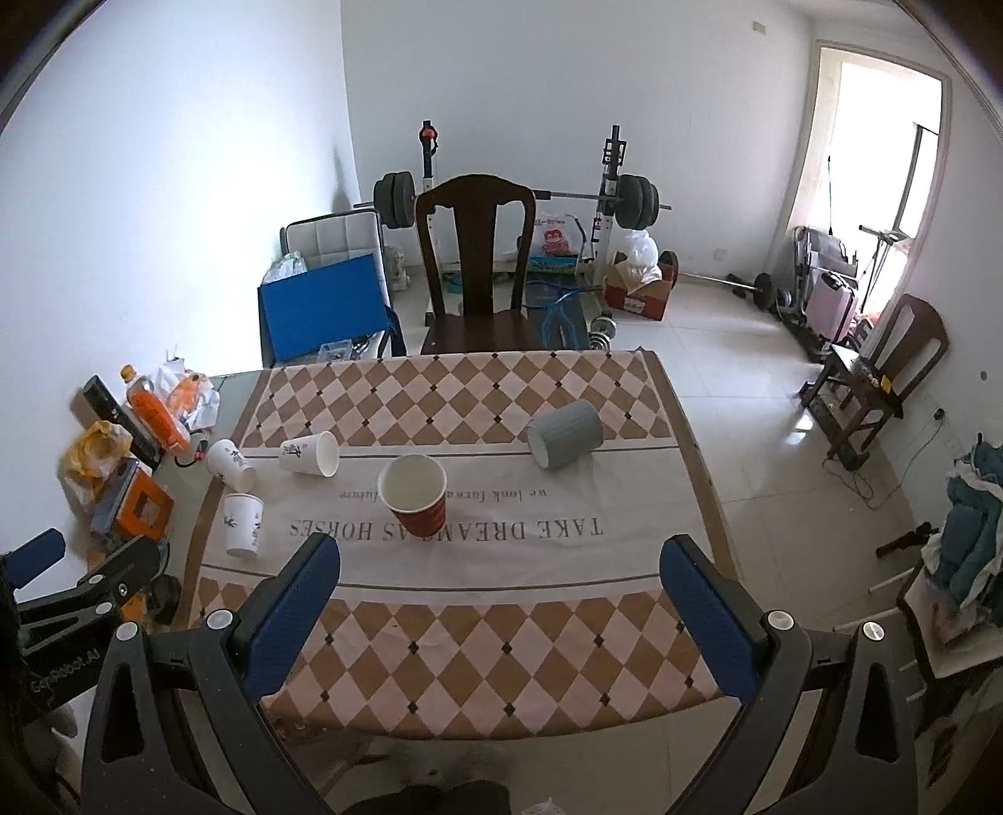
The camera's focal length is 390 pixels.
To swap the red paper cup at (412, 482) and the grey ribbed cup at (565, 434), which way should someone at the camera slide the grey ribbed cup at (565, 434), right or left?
left
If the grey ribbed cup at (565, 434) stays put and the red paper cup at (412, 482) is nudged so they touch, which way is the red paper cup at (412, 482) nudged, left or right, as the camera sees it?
right
